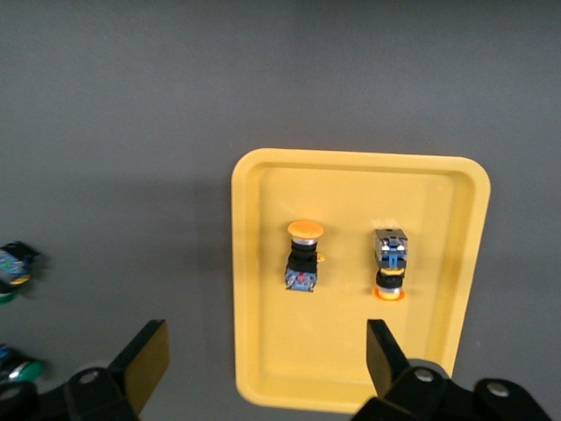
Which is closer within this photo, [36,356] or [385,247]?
[385,247]

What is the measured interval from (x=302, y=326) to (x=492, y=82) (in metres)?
0.351

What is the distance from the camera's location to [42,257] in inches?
17.60

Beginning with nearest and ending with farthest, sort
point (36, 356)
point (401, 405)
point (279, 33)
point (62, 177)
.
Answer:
point (401, 405), point (279, 33), point (62, 177), point (36, 356)

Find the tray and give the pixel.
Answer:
(351,369)

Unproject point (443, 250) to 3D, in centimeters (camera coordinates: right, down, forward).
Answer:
(18.8, 4.5, 39.4)

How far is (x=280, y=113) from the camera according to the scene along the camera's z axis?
0.368 m

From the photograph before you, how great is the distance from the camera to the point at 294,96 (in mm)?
362

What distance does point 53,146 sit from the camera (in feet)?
1.320

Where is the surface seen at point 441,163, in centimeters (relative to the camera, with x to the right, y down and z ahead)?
(16.2, -4.9, 34.6)

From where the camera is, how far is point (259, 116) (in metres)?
0.371

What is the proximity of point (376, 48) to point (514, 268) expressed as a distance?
297mm

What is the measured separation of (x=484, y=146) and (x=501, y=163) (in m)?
0.028

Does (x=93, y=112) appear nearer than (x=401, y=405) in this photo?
No

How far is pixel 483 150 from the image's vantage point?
36.1 cm

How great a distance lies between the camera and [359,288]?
0.418 m

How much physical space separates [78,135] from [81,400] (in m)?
0.382

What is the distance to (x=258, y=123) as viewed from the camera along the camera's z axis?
0.373 meters
